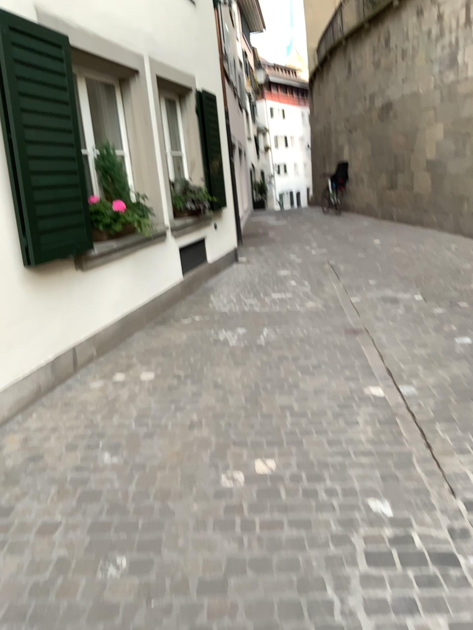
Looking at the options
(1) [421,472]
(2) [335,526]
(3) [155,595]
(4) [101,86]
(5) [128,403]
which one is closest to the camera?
(3) [155,595]

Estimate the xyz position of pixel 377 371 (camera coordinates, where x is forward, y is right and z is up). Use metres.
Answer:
(3.74, 0.98, -0.41)

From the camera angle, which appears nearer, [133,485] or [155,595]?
[155,595]

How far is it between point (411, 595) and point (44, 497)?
1.63m

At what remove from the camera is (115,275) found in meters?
4.62

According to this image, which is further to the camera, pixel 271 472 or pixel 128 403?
pixel 128 403

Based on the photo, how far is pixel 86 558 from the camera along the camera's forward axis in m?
2.06

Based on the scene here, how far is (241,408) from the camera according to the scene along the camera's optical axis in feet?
10.8

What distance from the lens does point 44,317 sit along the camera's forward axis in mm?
3613

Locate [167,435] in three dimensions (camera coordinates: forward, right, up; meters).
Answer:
(2.97, -0.39, -0.69)

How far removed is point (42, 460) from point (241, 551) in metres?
1.27

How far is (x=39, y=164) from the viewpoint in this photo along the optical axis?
3.40 metres

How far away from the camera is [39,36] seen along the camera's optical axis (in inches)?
132

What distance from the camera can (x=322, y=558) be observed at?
78.9 inches

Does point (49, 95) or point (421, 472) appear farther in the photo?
point (49, 95)

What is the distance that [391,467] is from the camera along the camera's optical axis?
101 inches

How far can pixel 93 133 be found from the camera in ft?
15.4

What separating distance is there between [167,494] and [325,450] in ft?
2.79

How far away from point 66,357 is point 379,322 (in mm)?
2697

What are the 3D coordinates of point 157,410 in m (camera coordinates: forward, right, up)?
(3.29, -0.49, -0.61)

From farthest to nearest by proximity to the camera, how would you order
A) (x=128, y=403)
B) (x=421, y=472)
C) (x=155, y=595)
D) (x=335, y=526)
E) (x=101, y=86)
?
1. (x=101, y=86)
2. (x=128, y=403)
3. (x=421, y=472)
4. (x=335, y=526)
5. (x=155, y=595)

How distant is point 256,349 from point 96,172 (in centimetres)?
210

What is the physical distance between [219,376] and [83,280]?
1314mm
